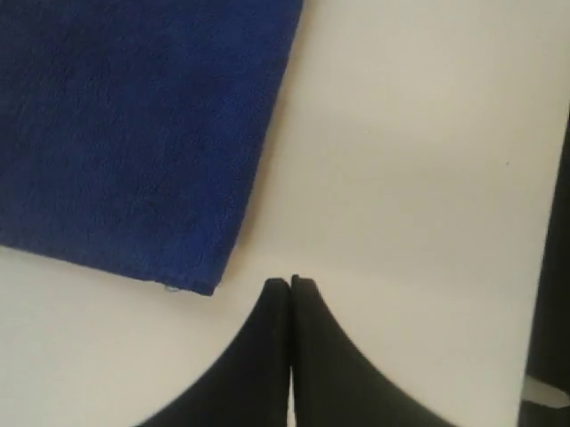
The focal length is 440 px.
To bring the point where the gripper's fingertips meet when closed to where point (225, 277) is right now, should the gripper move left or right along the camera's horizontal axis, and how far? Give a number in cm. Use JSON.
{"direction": "left", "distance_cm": 3.0}

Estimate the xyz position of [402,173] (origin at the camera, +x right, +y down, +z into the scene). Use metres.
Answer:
(0.063, -0.010, 0.233)

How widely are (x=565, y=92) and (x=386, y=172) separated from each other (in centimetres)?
11.5

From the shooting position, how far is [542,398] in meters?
0.23

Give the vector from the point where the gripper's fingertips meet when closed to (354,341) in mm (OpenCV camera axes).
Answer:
(34, 42, 101)

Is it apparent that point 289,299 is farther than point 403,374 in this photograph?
No

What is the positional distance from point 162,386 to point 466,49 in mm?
234

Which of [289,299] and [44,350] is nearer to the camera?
[289,299]

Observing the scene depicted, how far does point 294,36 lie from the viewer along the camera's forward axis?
22.8 centimetres

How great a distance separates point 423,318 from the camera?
22.7 cm

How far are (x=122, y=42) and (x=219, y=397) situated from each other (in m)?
0.19

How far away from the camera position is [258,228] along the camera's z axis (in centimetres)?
22.0

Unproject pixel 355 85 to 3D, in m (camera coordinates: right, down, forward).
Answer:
(0.038, -0.057, 0.233)

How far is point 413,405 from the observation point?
0.211ft

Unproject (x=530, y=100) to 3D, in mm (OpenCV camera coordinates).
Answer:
(137, -52, 246)

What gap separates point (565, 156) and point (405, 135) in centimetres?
9.2

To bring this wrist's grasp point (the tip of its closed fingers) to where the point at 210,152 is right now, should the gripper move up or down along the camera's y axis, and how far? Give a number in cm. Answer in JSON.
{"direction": "up", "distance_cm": 5.2}

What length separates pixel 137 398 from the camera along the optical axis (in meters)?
0.21

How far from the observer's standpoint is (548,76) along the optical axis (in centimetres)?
24.9

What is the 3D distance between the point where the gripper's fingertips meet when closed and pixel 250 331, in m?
0.03

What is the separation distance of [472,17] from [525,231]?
0.12 meters

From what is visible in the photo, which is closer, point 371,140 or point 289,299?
point 289,299

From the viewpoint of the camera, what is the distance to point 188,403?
65mm

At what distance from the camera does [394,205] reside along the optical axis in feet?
0.76

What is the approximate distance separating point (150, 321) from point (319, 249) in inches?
3.49
